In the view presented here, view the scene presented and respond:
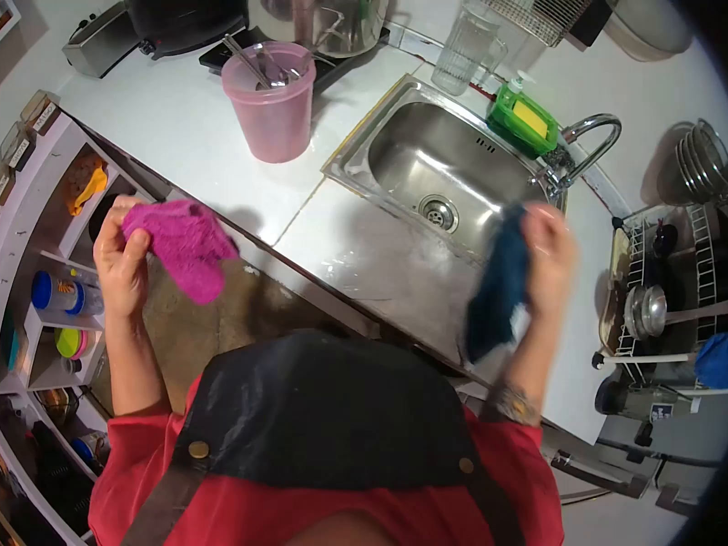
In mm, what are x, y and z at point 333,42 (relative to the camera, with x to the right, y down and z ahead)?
(-45, -458, 417)

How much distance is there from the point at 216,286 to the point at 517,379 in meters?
0.35

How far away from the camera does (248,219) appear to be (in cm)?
39.7

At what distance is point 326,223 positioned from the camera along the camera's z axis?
0.41 metres

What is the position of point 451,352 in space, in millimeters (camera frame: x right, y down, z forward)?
(139, 122, 412)

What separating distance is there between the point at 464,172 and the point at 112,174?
1243mm

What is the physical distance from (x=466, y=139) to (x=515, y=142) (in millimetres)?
118

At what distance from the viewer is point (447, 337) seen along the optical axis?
416 mm

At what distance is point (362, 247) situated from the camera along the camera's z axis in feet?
1.35

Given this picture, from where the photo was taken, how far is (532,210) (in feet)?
0.73

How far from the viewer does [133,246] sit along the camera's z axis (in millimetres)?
168

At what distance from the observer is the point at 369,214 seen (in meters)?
0.42

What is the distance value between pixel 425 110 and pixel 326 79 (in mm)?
209

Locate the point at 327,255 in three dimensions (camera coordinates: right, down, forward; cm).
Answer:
(-5.2, -2.6, 40.2)

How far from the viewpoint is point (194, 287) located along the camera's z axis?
9.75 inches

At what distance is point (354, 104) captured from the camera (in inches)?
18.51

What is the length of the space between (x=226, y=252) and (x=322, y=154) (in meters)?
0.26
